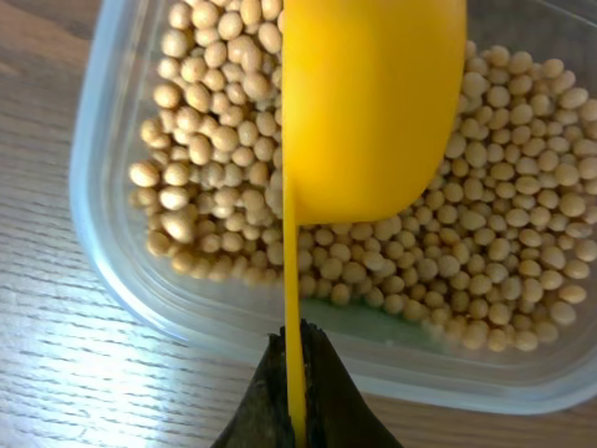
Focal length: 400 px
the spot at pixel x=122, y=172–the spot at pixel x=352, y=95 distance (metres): 0.056
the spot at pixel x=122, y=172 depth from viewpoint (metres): 0.095
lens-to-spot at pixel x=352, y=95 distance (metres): 0.084
